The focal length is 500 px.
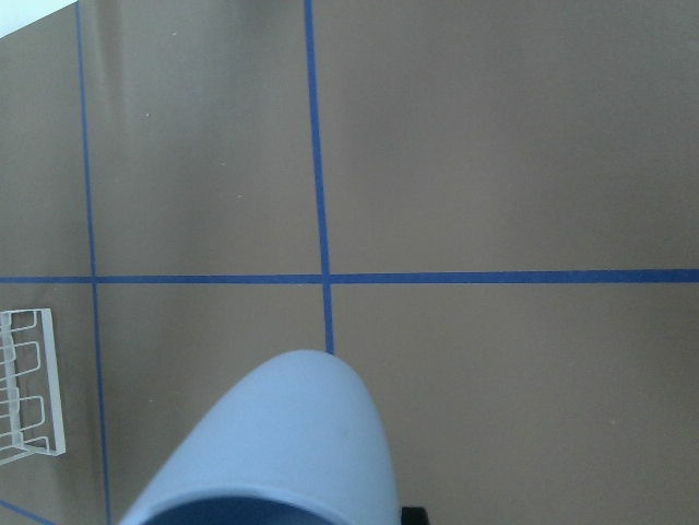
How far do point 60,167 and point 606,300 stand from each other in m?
0.747

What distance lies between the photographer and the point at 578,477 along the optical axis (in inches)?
16.00

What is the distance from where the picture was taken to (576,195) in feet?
1.310

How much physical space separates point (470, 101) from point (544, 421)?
279 millimetres

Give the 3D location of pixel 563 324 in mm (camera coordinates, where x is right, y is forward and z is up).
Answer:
(173, 408, -51)

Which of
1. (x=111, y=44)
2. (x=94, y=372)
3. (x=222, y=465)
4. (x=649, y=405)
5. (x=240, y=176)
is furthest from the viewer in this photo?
(x=94, y=372)

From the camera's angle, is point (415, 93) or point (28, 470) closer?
point (415, 93)

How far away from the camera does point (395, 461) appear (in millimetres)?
492

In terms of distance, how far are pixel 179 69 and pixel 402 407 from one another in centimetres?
47.3

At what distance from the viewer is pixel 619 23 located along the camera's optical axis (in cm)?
37.8

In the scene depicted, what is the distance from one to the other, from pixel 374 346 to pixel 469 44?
0.289 m

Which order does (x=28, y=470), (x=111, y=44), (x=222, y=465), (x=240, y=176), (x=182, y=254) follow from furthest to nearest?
1. (x=28, y=470)
2. (x=111, y=44)
3. (x=182, y=254)
4. (x=240, y=176)
5. (x=222, y=465)

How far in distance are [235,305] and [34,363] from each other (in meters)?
0.452

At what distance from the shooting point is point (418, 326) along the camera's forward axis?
0.472 m

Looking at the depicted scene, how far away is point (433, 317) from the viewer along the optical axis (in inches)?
18.29

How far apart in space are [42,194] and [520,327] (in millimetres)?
733

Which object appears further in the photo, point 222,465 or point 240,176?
point 240,176

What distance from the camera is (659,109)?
0.368 meters

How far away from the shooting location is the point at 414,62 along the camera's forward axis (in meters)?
0.462

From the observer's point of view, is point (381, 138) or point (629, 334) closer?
point (629, 334)

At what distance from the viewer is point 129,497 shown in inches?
27.67

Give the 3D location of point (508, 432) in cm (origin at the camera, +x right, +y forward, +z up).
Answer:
(13.7, 43.4, -14.8)

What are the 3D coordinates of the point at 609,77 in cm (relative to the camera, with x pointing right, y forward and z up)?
(19.8, 38.3, 14.0)
